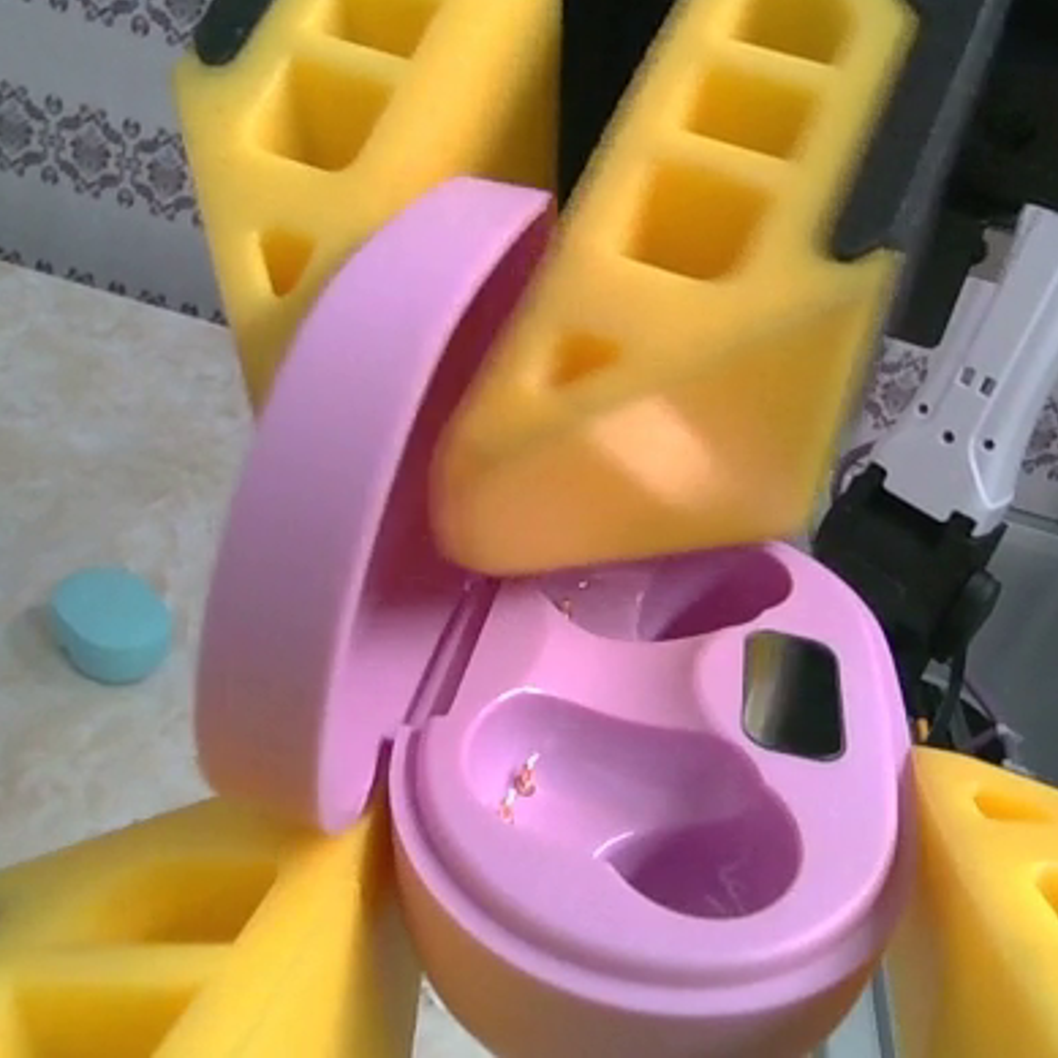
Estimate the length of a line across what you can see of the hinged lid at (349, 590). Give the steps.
Real span ≈ 4.5 cm
Endpoints: (293, 817), (452, 181)
Span in the image = √((452 − 293)² + (817 − 181)²) = 656 px
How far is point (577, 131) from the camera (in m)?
0.135
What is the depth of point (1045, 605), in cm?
77.1
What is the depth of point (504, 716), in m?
0.082
